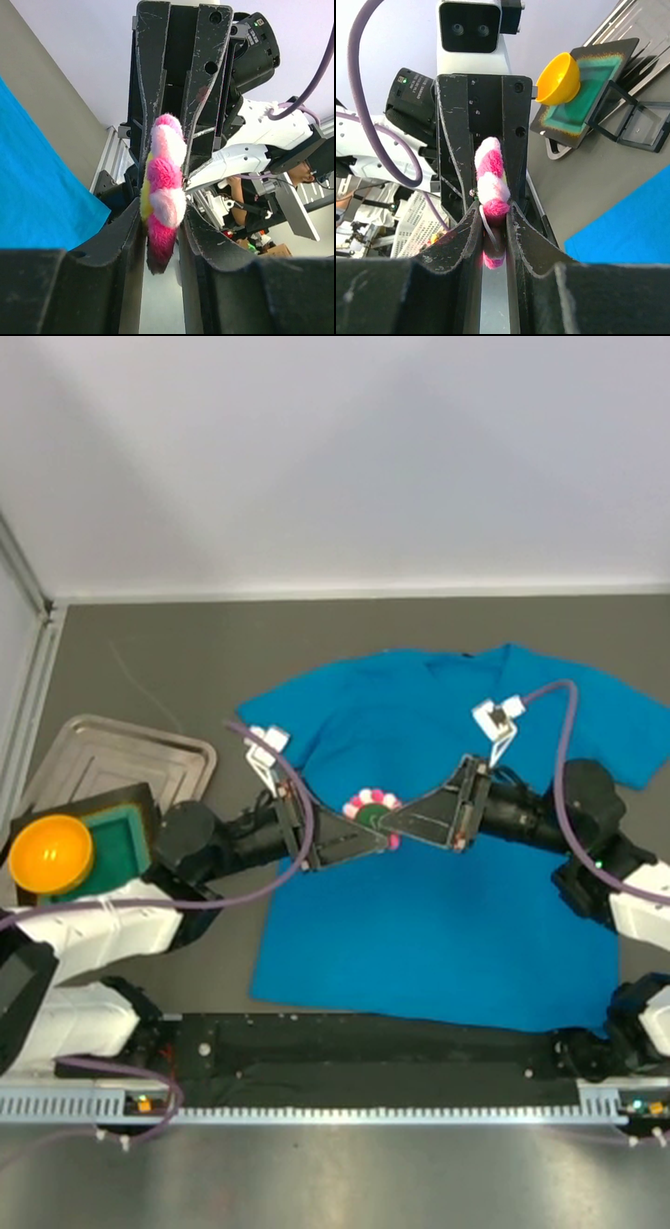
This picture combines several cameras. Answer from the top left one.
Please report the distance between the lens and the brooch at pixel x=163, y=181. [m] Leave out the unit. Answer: 0.09
